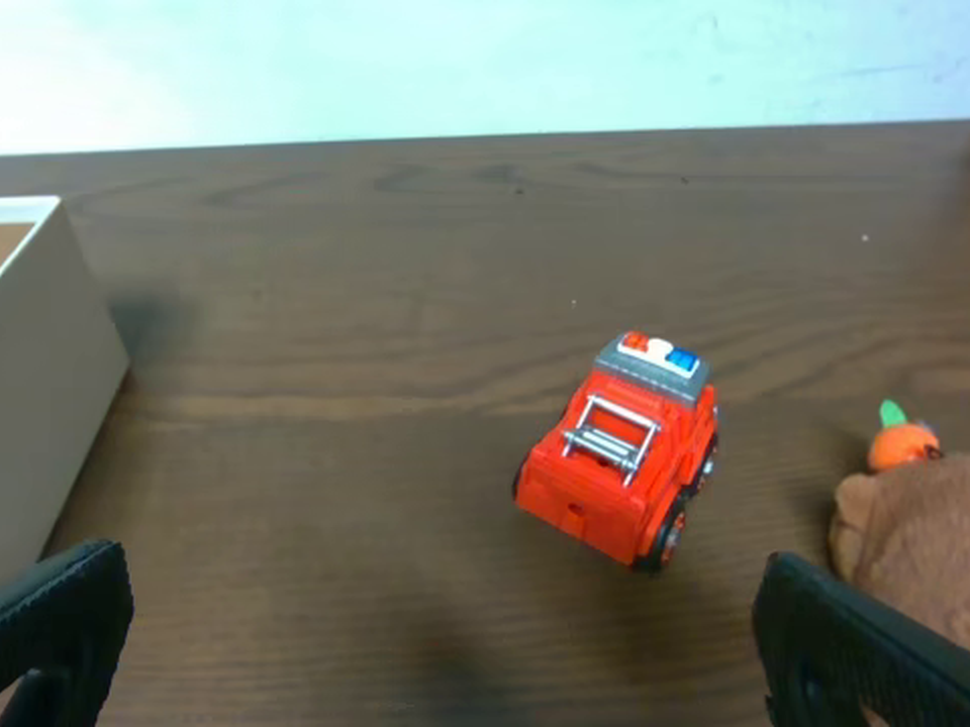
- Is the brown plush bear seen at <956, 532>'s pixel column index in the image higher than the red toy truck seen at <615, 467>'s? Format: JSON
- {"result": "yes"}
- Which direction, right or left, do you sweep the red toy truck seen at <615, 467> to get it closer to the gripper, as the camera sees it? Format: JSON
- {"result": "left"}
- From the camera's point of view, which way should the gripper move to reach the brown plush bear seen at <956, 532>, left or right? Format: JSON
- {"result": "right"}
